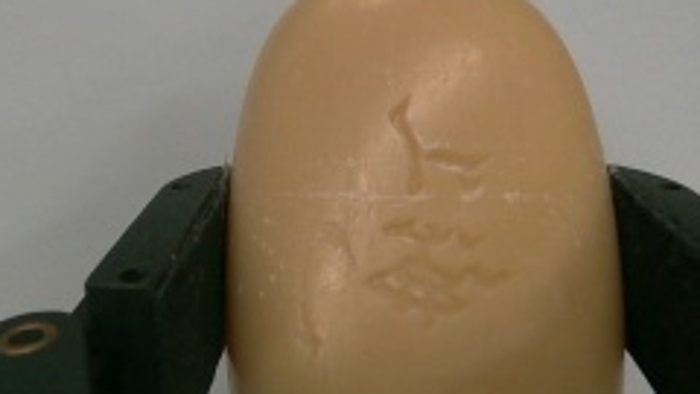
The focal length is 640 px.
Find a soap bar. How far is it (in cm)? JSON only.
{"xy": [424, 328], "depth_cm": 7.4}
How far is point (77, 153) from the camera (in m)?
0.178
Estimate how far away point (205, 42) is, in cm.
19.6
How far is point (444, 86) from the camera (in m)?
0.084
